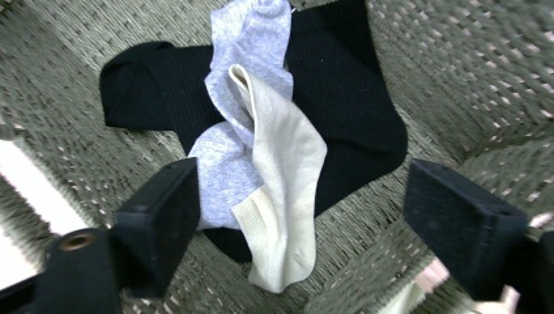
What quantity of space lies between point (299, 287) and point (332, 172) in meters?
0.100

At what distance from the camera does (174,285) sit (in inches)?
7.63

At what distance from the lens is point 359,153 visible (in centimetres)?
22.8

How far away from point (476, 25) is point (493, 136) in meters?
0.092

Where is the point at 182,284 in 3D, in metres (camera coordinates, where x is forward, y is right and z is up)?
(0.201, -0.067, -0.091)

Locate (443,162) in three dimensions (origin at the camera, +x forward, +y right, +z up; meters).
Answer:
(0.230, 0.136, -0.005)

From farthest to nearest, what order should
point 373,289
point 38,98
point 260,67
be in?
point 38,98 → point 260,67 → point 373,289

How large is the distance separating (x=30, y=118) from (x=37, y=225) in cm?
11.4

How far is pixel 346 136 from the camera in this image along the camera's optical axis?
0.223m

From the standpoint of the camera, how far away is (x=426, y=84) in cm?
23.1

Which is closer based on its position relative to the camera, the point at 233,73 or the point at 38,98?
the point at 233,73

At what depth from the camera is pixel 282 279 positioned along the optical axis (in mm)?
218

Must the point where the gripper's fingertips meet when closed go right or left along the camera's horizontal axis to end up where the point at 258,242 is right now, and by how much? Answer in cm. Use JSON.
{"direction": "left", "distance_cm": 2.3}

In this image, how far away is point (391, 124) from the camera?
226mm

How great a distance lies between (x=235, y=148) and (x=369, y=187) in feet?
0.371

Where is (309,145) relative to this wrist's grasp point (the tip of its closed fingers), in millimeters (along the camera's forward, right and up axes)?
(104, 16, 15)

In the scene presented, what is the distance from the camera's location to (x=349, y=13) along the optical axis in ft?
0.754

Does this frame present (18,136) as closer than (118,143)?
Yes

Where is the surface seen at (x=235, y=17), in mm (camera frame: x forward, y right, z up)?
(218, -31, 107)

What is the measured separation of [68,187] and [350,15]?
9.54 inches

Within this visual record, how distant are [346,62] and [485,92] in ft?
0.329

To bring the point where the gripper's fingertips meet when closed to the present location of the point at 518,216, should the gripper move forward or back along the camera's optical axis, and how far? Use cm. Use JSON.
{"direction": "back", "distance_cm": 5.0}

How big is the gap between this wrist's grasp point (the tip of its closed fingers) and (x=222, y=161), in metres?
0.109

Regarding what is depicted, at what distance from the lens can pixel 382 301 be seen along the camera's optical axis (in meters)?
0.153

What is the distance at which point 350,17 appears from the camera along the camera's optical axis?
0.755 ft

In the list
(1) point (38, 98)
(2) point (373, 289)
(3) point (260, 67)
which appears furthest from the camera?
(1) point (38, 98)

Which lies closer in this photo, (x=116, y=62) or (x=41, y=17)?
(x=116, y=62)
